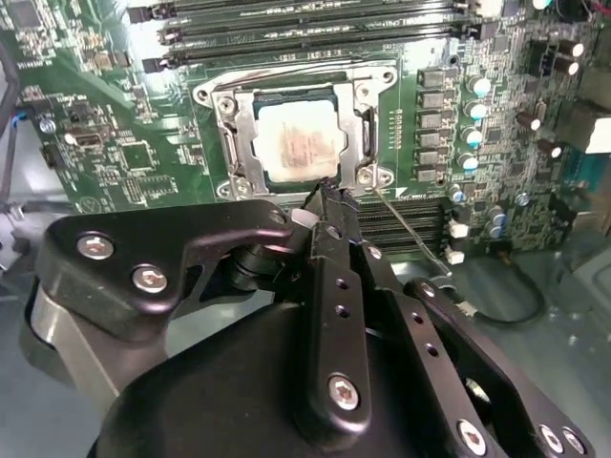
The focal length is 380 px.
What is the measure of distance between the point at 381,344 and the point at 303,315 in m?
0.021

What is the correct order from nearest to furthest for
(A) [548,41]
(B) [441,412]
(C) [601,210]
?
(B) [441,412] → (A) [548,41] → (C) [601,210]

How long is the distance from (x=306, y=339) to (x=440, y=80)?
158mm

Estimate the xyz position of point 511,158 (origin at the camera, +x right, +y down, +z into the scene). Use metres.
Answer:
(0.116, -0.038, 0.211)

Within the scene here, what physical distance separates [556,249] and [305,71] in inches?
7.67

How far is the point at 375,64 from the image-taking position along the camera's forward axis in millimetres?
184

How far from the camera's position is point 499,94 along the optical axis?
7.56 inches

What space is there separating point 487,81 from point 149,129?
174mm

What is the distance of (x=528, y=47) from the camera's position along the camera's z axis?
0.179 meters

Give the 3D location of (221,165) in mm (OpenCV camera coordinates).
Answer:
(-47, -35, 215)

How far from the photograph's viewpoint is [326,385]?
2.44 inches

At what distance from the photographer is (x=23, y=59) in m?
0.185

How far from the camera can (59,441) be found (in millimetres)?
173

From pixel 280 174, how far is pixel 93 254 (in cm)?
14.8

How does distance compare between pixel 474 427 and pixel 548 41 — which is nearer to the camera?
pixel 474 427

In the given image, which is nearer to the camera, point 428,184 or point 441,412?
point 441,412

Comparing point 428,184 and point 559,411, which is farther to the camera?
point 428,184

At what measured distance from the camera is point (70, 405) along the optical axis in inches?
7.38

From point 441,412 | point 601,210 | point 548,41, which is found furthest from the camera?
point 601,210

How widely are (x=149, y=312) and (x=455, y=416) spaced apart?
0.187 ft

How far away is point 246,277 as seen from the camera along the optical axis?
0.353 feet

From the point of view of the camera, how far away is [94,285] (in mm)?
64

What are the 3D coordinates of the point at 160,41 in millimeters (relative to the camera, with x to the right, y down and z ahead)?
(-67, -88, 177)
